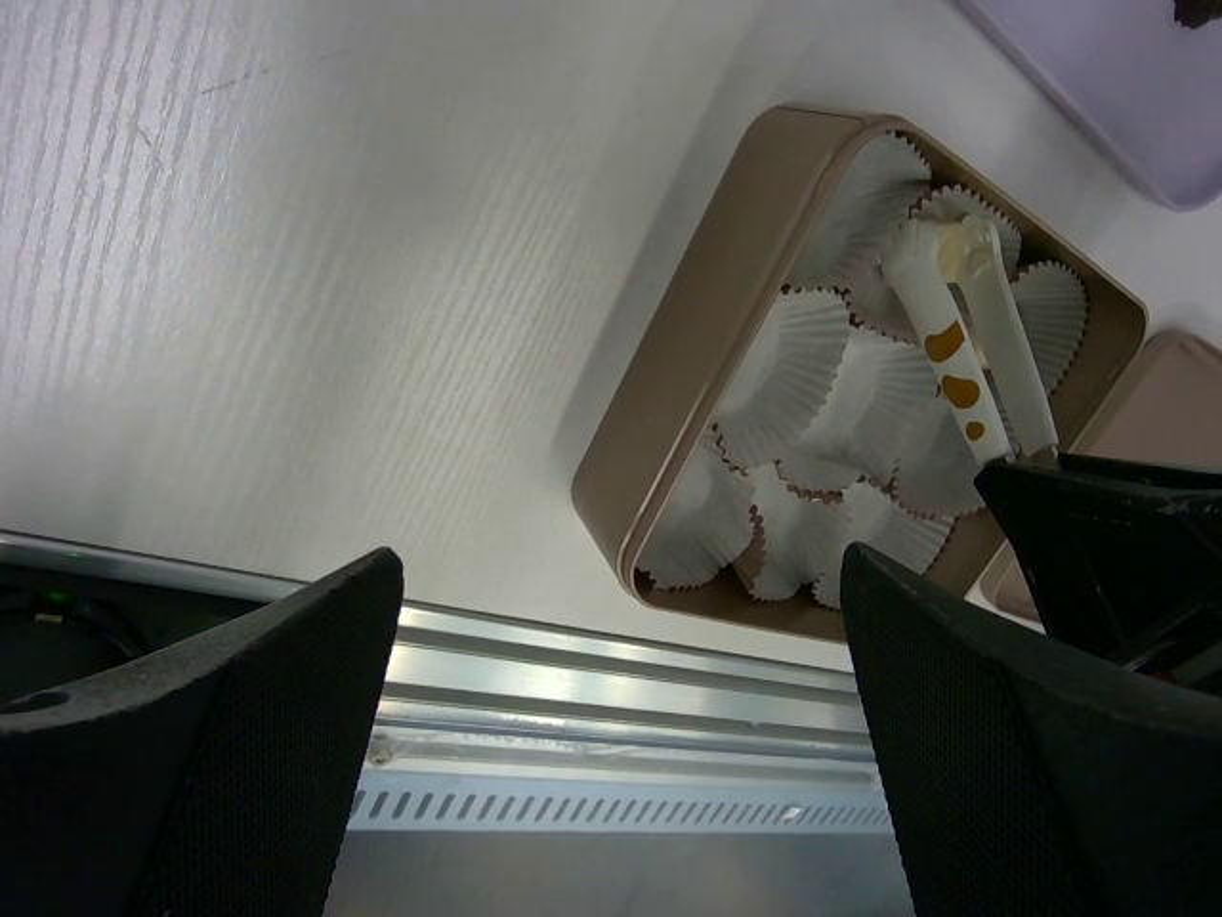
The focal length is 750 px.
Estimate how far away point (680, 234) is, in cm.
27.3
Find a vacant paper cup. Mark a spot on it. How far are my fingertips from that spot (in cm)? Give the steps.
Where the fingertips would meet: pixel (613, 555), depth ≈ 14.9 cm
Vacant paper cup: pixel (778, 386), depth ≈ 30.3 cm
Forward = object depth - fingertip depth = 30.3 - 14.9 = 15.4 cm
Right of the fingertips ≈ 6.5 cm
Down from the fingertips ≈ -4.9 cm
Distance = √(forward² + right² + down²) = √(15.4² + 6.5² + (-4.9)²) = 17.4 cm
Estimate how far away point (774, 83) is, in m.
0.259
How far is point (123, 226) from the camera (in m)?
0.209
